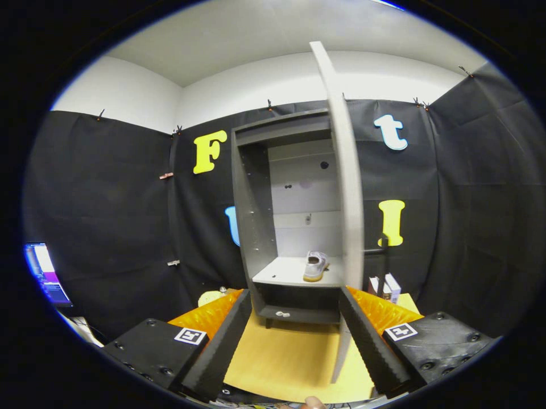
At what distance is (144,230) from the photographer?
97.2 cm

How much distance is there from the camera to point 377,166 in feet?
2.793

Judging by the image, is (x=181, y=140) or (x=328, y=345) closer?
(x=328, y=345)

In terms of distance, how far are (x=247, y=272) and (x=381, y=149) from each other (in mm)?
941

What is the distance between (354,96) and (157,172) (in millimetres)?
1396

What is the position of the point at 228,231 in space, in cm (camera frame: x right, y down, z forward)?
(-26.2, 17.7, 105.3)

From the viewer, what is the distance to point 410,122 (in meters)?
0.776

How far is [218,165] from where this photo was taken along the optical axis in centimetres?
108.2

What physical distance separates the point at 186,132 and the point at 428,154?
1608 mm

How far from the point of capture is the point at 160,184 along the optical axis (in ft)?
3.698

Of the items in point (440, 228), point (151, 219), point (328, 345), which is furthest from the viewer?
point (151, 219)

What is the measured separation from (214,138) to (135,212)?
735mm

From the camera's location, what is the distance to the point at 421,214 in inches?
30.83

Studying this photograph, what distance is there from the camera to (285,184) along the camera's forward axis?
0.836 m

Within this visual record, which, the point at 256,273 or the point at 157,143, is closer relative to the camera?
the point at 256,273

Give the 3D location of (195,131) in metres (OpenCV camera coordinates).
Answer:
(-0.559, -0.592, 1.154)

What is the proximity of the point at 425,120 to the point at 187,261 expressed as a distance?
1894 millimetres

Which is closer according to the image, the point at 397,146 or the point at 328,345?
the point at 328,345

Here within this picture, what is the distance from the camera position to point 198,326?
82mm

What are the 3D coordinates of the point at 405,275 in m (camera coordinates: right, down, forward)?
(0.762, 0.476, 0.806)

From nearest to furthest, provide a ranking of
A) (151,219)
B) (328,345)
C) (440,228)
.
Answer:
1. (328,345)
2. (440,228)
3. (151,219)

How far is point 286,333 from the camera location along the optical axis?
23.98 inches

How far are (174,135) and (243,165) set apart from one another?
0.977 m
